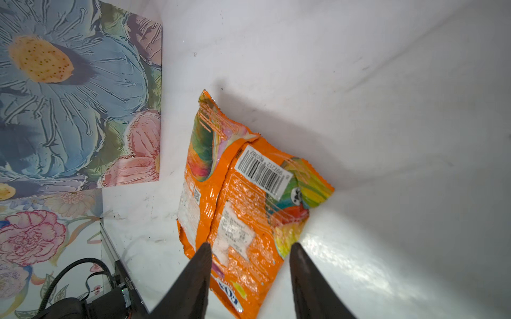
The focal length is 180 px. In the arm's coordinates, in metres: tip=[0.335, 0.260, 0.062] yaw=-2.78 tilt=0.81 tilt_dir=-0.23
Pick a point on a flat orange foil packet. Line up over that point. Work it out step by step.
Flat orange foil packet: at (249, 210)
Going straight down, the gripper lands at: (268, 236)
Offset right in the image ≈ -0.011 m
Offset up in the image ≈ 0.014 m
Image right, in the arm's axes = (cos(yaw), sin(yaw)) = (cos(-2.78), sin(-2.78)) = (-0.935, -0.354)
Image up, in the arm's axes = (-sin(yaw), cos(yaw)) = (0.354, -0.935)
Move = offset right × image right + offset up × image up = -0.011 × (-0.935, -0.354) + 0.014 × (0.354, -0.935) = (0.015, -0.009) m
Goal = tip + move = (0.335, 0.260) + (0.015, -0.009) = (0.350, 0.251) m
Length of the move = √(0.015² + (-0.009)²) = 0.017 m
Lined up to begin with (within 0.02 m)? 0.017 < 0.02, so yes
